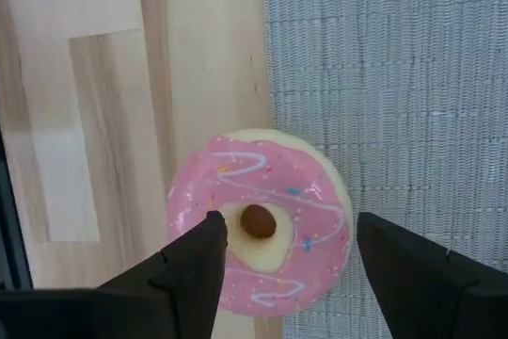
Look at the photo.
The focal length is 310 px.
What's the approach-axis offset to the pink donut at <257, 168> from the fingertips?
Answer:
1.5 cm in the pointing direction.
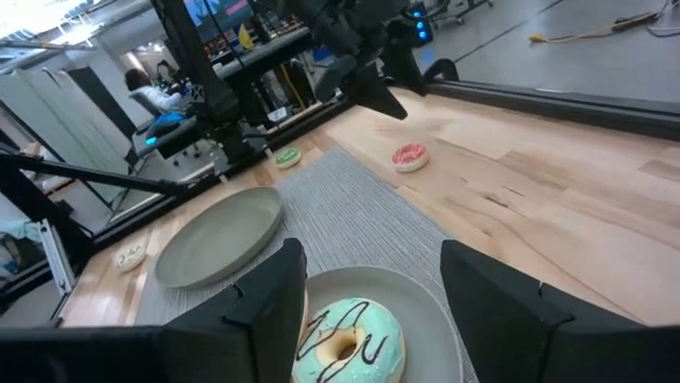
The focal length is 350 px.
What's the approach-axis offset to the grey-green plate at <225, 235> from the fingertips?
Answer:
34.6 cm in the pointing direction.
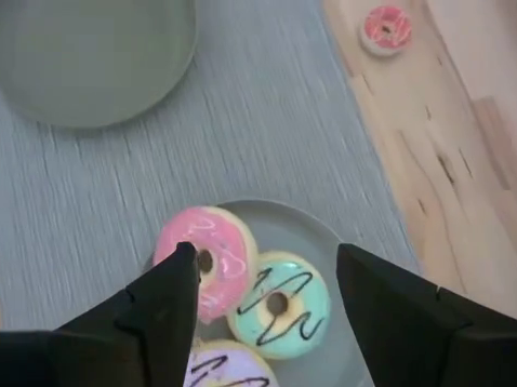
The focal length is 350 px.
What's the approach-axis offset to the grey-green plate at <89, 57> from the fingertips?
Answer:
26.0 cm in the pointing direction.
